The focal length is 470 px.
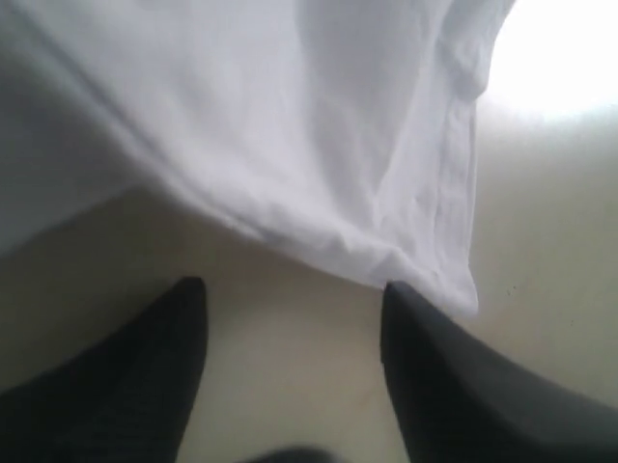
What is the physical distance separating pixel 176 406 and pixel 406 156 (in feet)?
0.38

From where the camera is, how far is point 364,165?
0.15m

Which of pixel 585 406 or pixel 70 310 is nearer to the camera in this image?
pixel 585 406

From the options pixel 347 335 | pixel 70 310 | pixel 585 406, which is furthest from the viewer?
pixel 347 335

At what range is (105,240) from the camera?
0.371 feet

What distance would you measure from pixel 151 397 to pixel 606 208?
323 mm

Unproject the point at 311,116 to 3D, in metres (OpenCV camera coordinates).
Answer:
(0.001, -0.028, 0.140)

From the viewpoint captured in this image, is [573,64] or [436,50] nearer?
[436,50]

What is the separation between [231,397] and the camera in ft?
0.43

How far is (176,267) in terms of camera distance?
0.405 feet

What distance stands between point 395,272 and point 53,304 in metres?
0.10

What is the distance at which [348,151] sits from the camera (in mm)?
145

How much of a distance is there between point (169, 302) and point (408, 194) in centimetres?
10.6

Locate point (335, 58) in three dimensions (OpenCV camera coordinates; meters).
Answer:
(0.009, -0.047, 0.146)

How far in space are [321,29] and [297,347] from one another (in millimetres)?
97

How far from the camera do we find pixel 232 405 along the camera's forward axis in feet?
0.43

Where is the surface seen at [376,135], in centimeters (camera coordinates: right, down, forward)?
(2.2, -2.4, 15.2)

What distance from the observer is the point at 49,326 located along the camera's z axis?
10.4 centimetres

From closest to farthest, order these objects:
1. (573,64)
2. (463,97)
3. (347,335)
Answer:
(347,335) < (463,97) < (573,64)

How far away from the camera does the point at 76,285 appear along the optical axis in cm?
10.8

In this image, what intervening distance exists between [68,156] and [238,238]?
1.91 inches

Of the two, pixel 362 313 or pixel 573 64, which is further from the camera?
pixel 573 64

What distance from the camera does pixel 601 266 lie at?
29.8 centimetres
